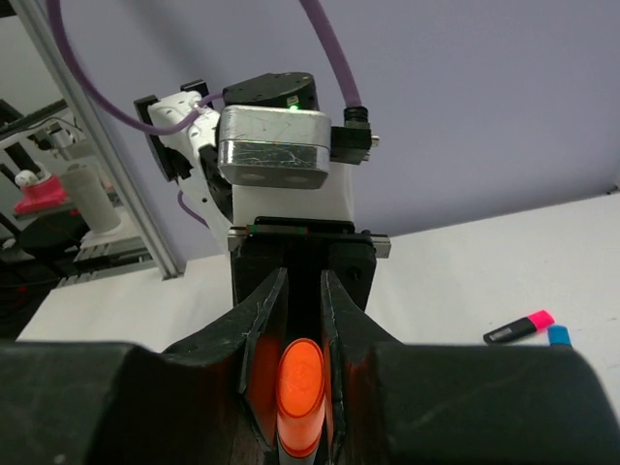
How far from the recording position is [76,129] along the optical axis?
2.756 feet

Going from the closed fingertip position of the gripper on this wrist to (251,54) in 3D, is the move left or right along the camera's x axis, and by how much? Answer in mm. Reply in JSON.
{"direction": "left", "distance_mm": 106}

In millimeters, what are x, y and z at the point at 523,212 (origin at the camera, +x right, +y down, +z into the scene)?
(433, -36, 798)

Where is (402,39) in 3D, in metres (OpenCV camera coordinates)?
(0.142, -0.322, 0.638)

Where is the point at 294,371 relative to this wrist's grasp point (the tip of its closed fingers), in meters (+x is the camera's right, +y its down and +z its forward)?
(-0.001, 0.022, -0.040)

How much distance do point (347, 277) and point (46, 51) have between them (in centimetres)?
68.5

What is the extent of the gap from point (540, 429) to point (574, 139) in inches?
36.68

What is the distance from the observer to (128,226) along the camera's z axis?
3.501 ft

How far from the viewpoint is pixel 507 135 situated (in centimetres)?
75.8

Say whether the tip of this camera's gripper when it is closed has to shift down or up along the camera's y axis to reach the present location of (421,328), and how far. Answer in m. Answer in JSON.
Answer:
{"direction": "down", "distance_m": 0.139}

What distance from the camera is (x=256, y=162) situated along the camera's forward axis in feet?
0.457

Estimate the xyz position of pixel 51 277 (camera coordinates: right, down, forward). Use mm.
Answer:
(-1594, 286, 2247)

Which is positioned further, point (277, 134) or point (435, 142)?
point (435, 142)

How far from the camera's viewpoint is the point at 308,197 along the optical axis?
17.9 cm

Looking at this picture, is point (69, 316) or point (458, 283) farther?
point (69, 316)

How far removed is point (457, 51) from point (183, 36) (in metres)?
0.463

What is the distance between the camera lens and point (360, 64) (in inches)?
25.73

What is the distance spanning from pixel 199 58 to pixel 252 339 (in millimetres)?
654

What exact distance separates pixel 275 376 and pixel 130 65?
67.3cm

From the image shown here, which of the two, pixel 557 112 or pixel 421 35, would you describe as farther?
pixel 557 112

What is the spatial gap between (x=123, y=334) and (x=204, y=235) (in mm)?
249

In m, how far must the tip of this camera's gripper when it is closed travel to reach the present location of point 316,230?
0.043

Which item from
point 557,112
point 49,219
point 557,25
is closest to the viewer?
point 557,25

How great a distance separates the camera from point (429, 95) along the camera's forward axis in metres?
0.697

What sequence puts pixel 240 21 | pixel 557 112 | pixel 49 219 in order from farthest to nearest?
pixel 49 219 > pixel 557 112 > pixel 240 21

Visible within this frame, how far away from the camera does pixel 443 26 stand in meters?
0.633

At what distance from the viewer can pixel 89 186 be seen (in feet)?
3.295
